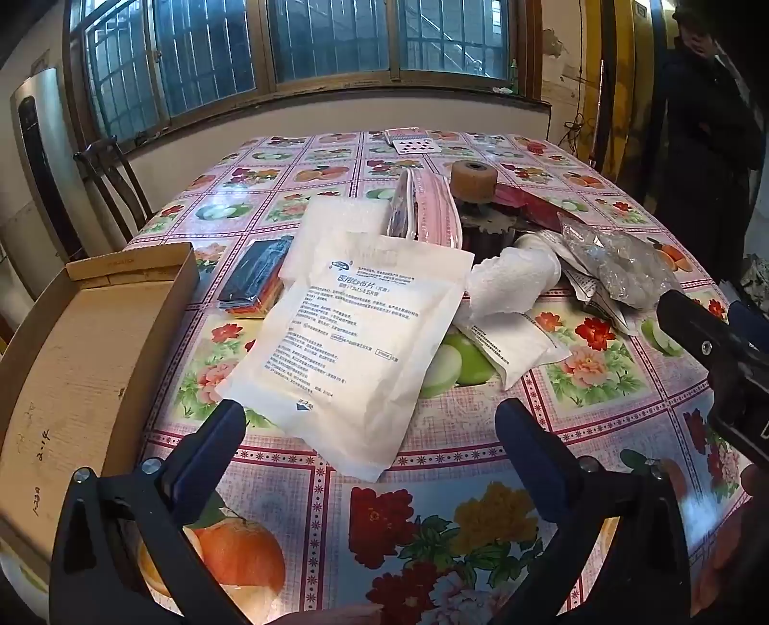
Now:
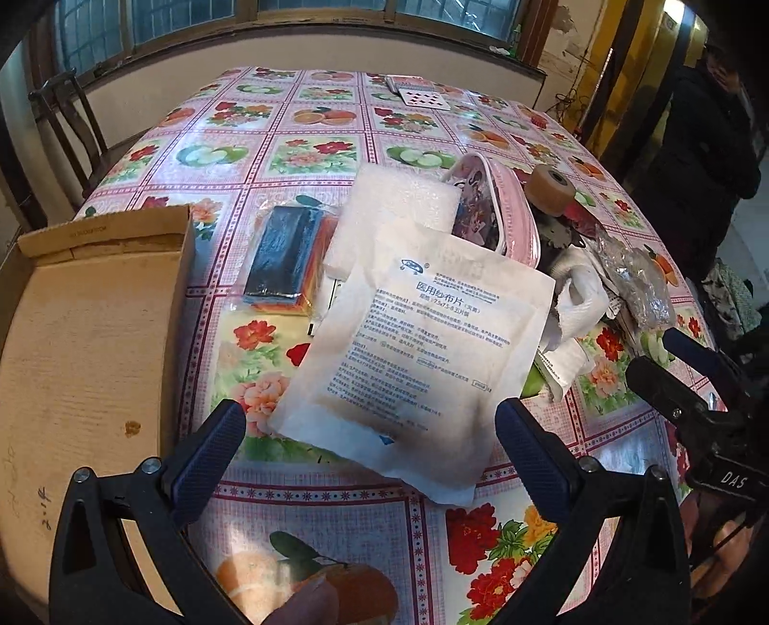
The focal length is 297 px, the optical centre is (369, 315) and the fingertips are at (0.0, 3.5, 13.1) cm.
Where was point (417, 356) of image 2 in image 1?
[331, 333]
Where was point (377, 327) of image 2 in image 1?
[304, 313]
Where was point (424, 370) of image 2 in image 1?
[334, 344]
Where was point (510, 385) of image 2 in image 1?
[422, 356]
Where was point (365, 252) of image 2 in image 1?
[307, 261]
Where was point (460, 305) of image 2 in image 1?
[371, 288]
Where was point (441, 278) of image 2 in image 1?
[362, 271]
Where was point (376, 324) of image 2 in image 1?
[303, 311]
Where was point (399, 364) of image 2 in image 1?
[316, 340]
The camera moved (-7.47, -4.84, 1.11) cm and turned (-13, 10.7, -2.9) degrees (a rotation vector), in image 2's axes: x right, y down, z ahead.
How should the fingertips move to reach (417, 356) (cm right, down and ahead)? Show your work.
Same point in image 1: (331, 333)
Lens distortion: small
With the camera's turn undone = (331, 333) rotated by (13, -10.7, 2.9) degrees = (272, 261)
Disparity in x = 272 - 417 = -145 px
Pixels from centre = 272 - 369 = -97 px
Depth = (focal length · move right - pixels from centre · move ahead) / disparity = (297 · (-7.47) - (-97) · 1.11) / (-145) = (-2218.59 - (-107.67)) / (-145) = -2110.92 / (-145) = 14.6 cm
Right of the camera = (x - centre x) · depth / focal length = (417 - 369) · 14.6 / 297 = 2.4 cm
Down from the camera = (y - centre y) · depth / focal length = (356 - 315) · 14.6 / 297 = 2.0 cm
From the fingertips = (right, down, depth) - fingertips = (2.4, 2.0, 14.6) - (0.0, 3.5, 13.1) = (2.4, -1.5, 1.5) cm
Between the fingers? no
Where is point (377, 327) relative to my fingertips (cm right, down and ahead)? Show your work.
Same point in image 1: (304, 313)
Lens distortion: small
With the camera's turn undone = (304, 313) rotated by (13, -10.7, 2.9) degrees = (241, 237)
Disparity in x = 241 - 377 = -136 px
Pixels from centre = 241 - 369 = -128 px
Depth = (focal length · move right - pixels from centre · move ahead) / disparity = (297 · (-7.47) - (-128) · 1.11) / (-136) = (-2218.59 - (-142.08)) / (-136) = -2076.51 / (-136) = 15.3 cm
Right of the camera = (x - centre x) · depth / focal length = (377 - 369) · 15.3 / 297 = 0.4 cm
Down from the camera = (y - centre y) · depth / focal length = (327 - 315) · 15.3 / 297 = 0.6 cm
From the fingertips = (right, down, depth) - fingertips = (0.4, 0.6, 15.3) - (0.0, 3.5, 13.1) = (0.4, -2.9, 2.2) cm
Between the fingers? no
